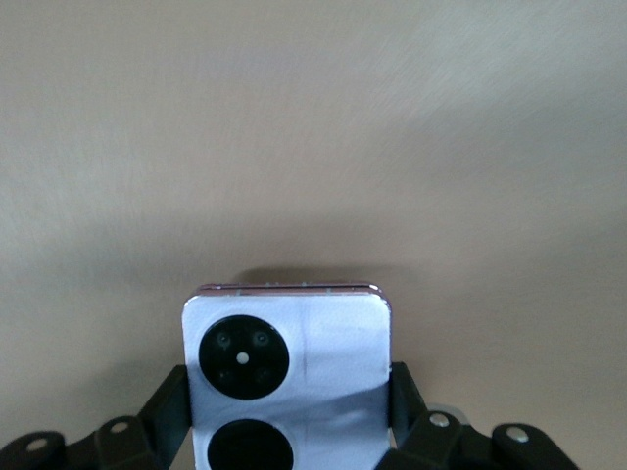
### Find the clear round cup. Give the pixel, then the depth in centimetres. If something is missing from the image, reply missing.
missing

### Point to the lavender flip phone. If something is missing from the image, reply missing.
<286, 376>

